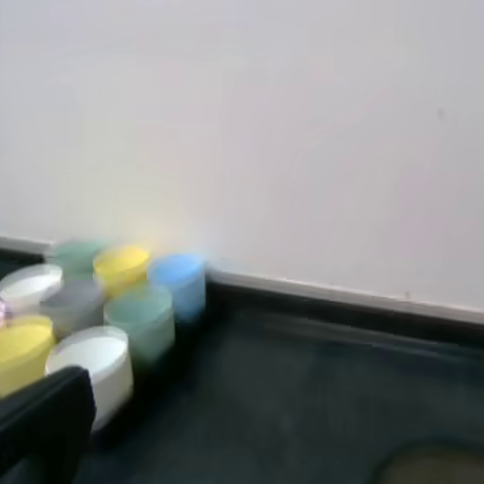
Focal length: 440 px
distance left right from fingers to the white cup @ (94,350)?
22.6 centimeters left.
What is the depth gap between the gripper fingertips and the white cup @ (94,350), along the approach direction only?
Roughly 27.9 centimeters.
